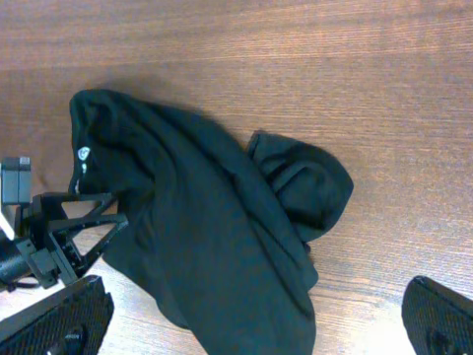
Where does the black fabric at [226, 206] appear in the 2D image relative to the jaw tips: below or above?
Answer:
Above
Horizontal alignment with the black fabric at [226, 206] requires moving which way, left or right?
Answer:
Left
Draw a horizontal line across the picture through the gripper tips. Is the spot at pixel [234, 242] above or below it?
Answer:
Above
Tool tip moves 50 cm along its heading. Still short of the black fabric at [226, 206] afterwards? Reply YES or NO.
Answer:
NO
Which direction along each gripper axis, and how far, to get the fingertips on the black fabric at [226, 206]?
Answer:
3.4 cm to the left, 10.9 cm down and 24.2 cm forward
